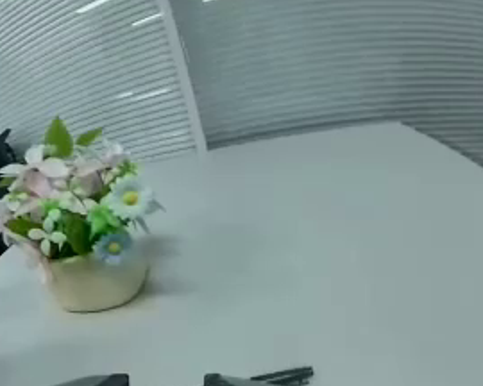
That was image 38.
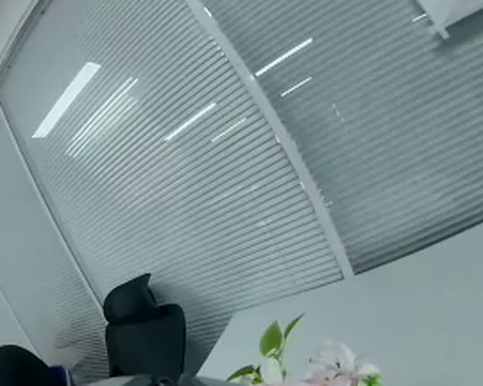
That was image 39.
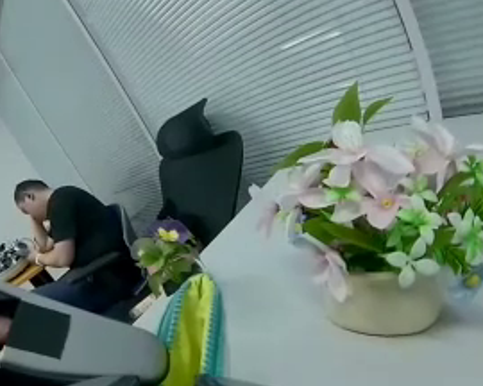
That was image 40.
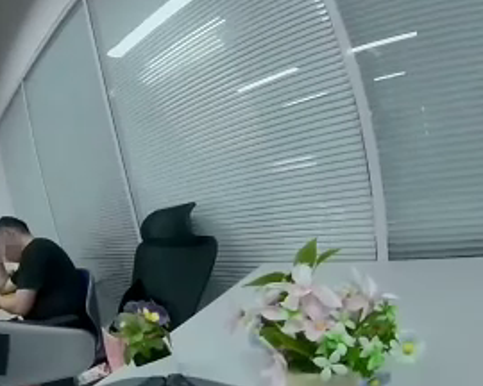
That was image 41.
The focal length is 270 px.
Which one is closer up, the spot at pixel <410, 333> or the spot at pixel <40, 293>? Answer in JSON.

{"answer": "spot at pixel <410, 333>"}

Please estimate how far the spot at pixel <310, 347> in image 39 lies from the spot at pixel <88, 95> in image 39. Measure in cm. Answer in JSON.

{"answer_cm": 113.7}

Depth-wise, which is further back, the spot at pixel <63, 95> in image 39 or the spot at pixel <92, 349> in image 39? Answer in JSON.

{"answer": "spot at pixel <92, 349> in image 39"}

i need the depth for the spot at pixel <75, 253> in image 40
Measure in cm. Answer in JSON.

{"answer_cm": 105.6}

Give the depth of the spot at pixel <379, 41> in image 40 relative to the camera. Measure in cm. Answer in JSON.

{"answer_cm": 66.2}

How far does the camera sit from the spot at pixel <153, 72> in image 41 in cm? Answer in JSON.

{"answer_cm": 114.5}

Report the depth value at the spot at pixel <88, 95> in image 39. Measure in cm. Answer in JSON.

{"answer_cm": 96.5}

